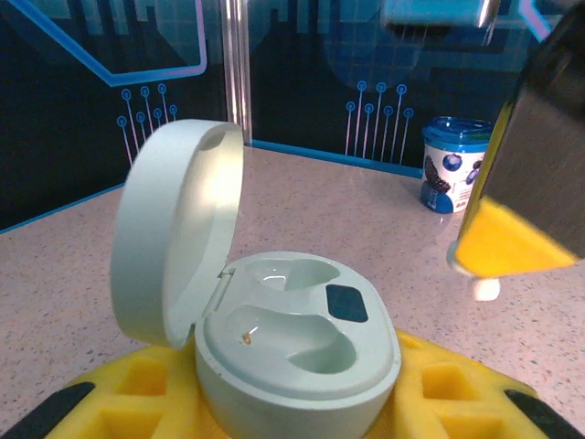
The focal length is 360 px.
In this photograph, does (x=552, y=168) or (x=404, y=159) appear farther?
(x=404, y=159)

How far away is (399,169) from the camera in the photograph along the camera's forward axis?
0.668 meters

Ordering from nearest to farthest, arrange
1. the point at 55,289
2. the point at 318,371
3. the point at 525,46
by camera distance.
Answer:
1. the point at 318,371
2. the point at 55,289
3. the point at 525,46

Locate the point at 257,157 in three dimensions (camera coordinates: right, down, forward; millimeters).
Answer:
(-67, -116, 677)

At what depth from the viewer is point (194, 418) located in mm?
55

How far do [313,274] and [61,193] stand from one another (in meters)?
0.537

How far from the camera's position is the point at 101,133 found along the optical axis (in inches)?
21.33

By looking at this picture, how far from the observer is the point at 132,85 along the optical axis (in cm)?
57.0

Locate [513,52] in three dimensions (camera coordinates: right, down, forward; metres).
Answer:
(0.327, -0.246, 0.521)

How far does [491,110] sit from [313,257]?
1.933 feet

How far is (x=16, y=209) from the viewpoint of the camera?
1.518 feet

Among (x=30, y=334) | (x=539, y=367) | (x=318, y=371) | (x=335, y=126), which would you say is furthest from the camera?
(x=335, y=126)

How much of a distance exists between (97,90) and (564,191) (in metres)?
0.585

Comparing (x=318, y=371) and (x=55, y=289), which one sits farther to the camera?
(x=55, y=289)

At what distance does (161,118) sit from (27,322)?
0.433m

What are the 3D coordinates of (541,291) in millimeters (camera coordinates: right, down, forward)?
(237, 69, 334)

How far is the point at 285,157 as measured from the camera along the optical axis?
679mm

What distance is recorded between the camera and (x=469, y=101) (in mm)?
575

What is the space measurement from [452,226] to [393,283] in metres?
0.153

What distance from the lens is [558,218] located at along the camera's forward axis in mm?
111

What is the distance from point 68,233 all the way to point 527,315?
491 millimetres

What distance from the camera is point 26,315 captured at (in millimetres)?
301
